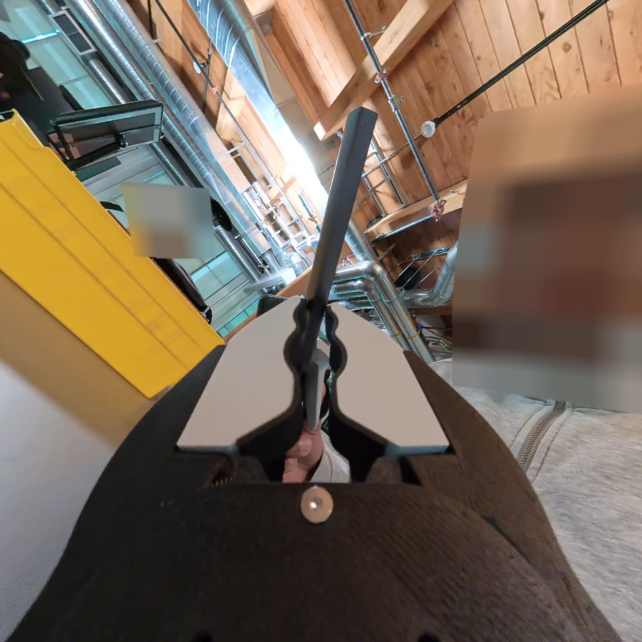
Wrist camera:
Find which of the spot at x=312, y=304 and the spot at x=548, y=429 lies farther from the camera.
spot at x=548, y=429
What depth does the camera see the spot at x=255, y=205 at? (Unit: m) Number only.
4.62
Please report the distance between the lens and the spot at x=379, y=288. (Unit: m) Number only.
2.85
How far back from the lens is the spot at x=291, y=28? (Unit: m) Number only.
2.75
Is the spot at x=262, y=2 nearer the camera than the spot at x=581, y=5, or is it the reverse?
spot at x=581, y=5
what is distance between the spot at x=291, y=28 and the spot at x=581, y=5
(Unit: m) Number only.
2.48
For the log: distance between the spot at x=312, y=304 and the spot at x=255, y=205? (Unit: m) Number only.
5.03
